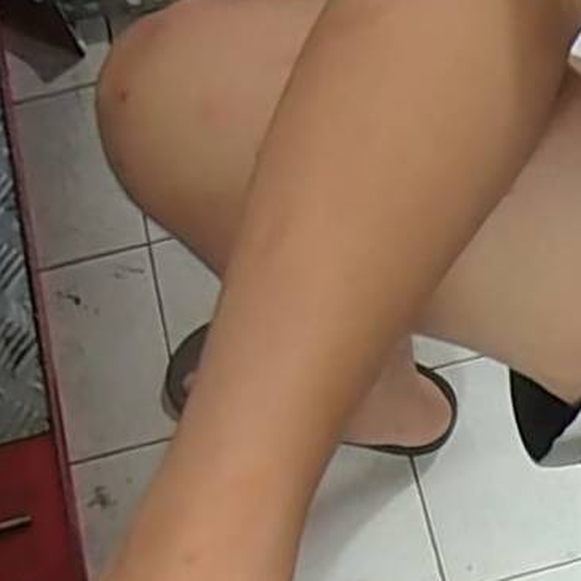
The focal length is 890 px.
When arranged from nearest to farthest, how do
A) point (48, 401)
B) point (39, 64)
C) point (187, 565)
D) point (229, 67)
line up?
point (187, 565), point (229, 67), point (48, 401), point (39, 64)

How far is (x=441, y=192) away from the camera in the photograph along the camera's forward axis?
0.872 feet

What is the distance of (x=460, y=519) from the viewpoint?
766mm

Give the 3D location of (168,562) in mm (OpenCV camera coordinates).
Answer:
(-30, 67, 220)

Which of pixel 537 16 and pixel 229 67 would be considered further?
pixel 229 67

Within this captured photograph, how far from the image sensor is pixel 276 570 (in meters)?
0.223

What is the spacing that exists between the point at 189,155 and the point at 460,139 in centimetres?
11.7

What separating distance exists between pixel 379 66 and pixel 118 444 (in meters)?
0.638

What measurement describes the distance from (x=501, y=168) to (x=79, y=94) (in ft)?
2.517

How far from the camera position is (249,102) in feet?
1.065

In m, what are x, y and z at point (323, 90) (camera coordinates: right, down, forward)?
(0.010, -0.061, 0.274)

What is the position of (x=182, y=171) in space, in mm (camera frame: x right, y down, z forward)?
(-40, -45, 347)

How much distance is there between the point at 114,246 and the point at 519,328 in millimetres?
603

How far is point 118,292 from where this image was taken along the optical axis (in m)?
0.889

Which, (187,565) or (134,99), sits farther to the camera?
(134,99)

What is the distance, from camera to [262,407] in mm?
235

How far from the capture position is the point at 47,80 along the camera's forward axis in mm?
985

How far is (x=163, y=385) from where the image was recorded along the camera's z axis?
0.850 m

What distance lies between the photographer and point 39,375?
0.677 meters

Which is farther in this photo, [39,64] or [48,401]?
[39,64]

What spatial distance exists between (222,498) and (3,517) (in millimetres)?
457

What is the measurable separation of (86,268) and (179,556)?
70.1 centimetres

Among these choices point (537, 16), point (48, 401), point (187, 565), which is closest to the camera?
point (187, 565)
